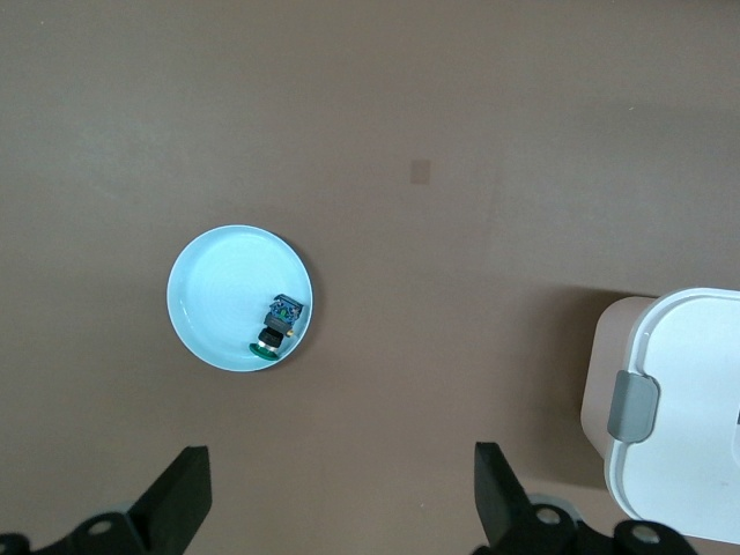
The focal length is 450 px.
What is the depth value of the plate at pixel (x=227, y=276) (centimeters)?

around 57.2 cm

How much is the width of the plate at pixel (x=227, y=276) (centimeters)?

around 18.3 cm

